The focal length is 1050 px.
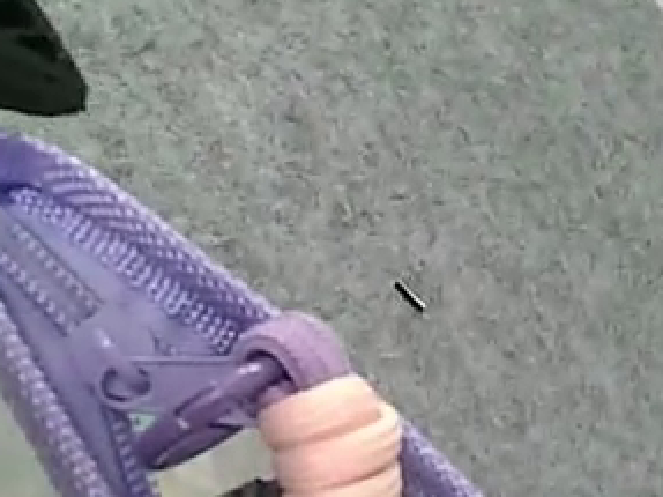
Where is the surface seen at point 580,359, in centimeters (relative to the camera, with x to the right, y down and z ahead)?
(10.4, 4.6, 43.1)

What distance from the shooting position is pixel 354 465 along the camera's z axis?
0.130 m

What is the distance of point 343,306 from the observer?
398 millimetres

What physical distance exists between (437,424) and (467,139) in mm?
130

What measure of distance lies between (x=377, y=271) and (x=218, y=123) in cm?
8.4

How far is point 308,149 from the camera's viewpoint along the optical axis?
0.421 m

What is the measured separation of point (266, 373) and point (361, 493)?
0.020 m

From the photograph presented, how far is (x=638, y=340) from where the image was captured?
0.446 m

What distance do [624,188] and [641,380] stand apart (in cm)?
9.3

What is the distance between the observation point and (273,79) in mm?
428

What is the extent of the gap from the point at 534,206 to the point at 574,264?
0.100 ft

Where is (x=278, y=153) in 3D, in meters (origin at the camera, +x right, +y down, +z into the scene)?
(-0.021, -0.037, 0.415)

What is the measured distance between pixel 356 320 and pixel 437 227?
58 millimetres

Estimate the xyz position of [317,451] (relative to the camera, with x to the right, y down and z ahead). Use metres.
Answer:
(-0.002, 0.025, 0.130)

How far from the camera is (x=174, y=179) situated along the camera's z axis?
39.3 cm

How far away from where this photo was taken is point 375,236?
0.417 metres

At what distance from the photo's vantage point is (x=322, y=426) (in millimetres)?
130

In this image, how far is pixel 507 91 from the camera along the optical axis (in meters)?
0.474
